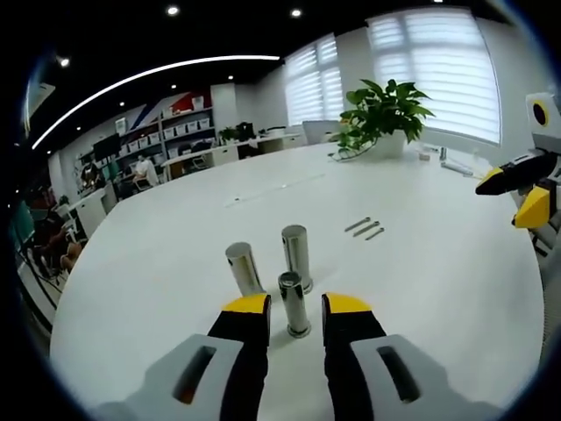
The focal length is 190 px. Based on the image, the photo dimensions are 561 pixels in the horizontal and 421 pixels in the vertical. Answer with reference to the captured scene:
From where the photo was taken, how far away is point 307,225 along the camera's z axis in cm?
27.7

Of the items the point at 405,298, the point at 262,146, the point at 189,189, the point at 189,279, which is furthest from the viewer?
the point at 262,146

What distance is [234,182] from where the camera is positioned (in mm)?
545

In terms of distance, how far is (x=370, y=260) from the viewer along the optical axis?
19.2cm

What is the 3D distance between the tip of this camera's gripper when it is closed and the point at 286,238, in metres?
0.047

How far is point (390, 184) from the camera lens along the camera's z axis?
15.91 inches

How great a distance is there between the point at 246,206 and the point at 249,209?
0.018m

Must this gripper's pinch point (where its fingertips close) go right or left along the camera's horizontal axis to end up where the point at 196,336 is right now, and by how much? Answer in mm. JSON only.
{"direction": "left", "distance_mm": 42}

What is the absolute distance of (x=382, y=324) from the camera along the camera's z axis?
12.0 centimetres

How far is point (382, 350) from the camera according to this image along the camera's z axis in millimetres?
52

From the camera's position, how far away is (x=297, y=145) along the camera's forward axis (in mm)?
3405

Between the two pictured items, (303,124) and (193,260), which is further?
(303,124)

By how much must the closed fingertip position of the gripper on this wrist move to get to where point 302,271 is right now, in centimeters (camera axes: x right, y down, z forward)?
(0.6, -0.8, 4.0)

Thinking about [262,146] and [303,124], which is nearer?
[303,124]

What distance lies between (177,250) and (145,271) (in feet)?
0.209

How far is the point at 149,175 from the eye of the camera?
122.61 inches

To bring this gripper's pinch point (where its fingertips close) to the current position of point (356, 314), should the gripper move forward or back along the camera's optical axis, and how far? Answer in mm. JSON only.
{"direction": "back", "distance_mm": 38}

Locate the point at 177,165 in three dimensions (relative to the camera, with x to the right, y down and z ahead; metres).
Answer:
(-2.825, -1.174, 3.859)

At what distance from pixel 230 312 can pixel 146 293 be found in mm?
176

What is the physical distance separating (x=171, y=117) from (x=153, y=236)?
5477 millimetres

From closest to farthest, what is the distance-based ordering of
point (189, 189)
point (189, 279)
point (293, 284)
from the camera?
1. point (293, 284)
2. point (189, 279)
3. point (189, 189)

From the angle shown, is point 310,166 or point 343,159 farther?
point 343,159

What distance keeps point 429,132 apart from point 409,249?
2475 millimetres

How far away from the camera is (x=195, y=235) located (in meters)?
0.281

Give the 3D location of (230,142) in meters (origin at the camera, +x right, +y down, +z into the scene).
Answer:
(-1.158, -1.341, 3.233)

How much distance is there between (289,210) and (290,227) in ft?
0.601

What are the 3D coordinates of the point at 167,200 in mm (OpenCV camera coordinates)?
(-386, -39, 484)
